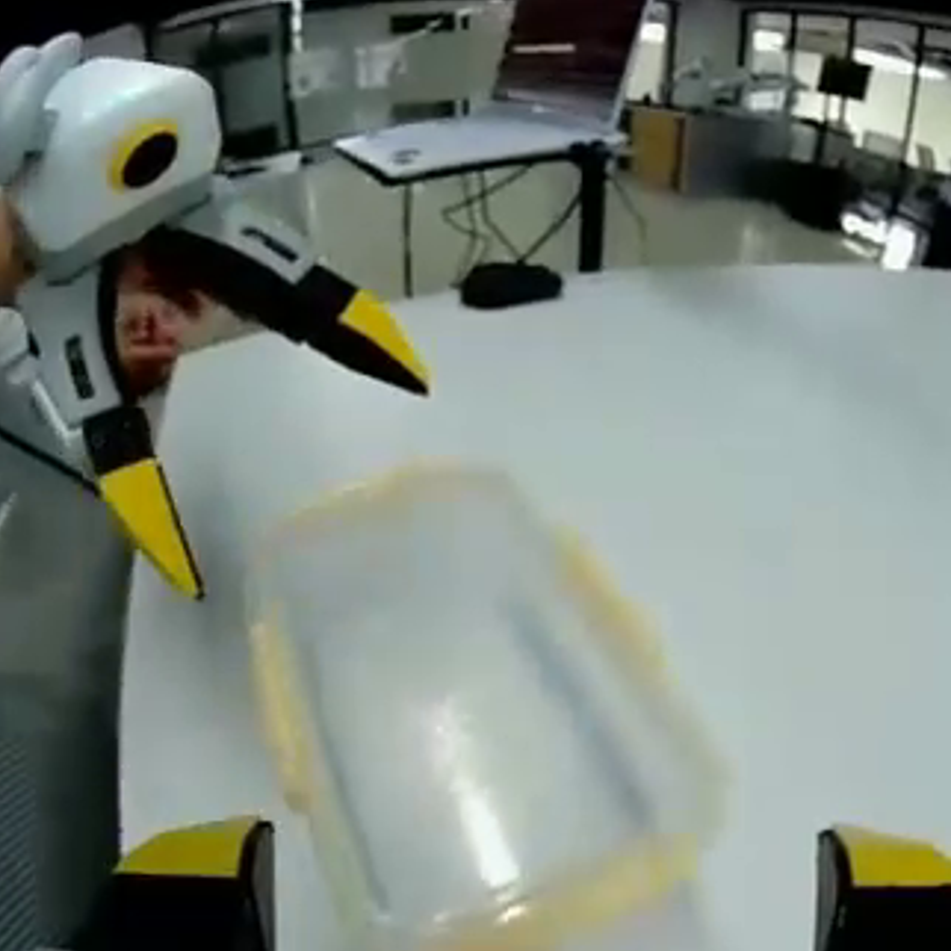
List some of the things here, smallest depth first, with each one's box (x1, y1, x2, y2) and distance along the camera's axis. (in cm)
1. black computer mouse: [461, 263, 564, 310], 54.1 cm
2. black monitor: [818, 56, 871, 100], 305.1 cm

